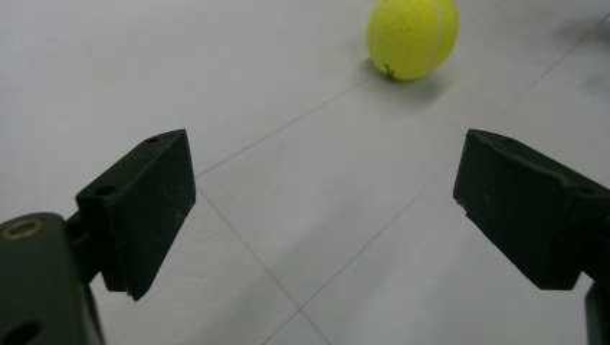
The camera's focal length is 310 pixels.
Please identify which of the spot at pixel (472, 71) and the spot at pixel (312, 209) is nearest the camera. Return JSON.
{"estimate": "spot at pixel (312, 209)"}
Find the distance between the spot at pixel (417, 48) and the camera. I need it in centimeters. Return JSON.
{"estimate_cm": 21.2}
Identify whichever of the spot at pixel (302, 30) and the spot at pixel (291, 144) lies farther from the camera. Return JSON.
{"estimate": "spot at pixel (302, 30)"}
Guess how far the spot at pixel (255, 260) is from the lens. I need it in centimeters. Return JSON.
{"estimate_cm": 15.2}
